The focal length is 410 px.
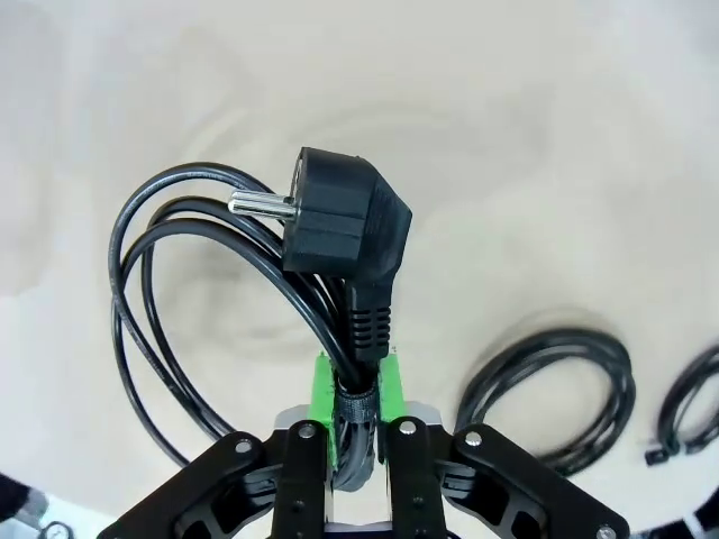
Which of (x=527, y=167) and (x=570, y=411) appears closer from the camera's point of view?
(x=527, y=167)

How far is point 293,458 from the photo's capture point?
0.094 meters

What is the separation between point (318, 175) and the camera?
10.4cm

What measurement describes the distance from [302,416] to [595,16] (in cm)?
25.7

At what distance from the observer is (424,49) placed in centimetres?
18.7

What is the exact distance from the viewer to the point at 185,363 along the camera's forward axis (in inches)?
10.12

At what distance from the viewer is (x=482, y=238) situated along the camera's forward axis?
0.228 m

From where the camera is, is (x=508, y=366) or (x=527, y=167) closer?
(x=527, y=167)

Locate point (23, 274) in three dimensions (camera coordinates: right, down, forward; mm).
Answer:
(-248, -2, 229)

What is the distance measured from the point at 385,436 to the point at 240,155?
16.5cm

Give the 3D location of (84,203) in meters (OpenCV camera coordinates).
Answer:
(-0.171, -0.046, 0.213)

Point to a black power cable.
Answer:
(343, 217)

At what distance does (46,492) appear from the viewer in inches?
13.10

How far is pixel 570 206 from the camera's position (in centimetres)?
22.1

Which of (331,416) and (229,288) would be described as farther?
(229,288)

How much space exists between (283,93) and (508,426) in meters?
0.277

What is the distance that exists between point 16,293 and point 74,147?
133 mm

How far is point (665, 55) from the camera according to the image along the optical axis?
18.1 cm
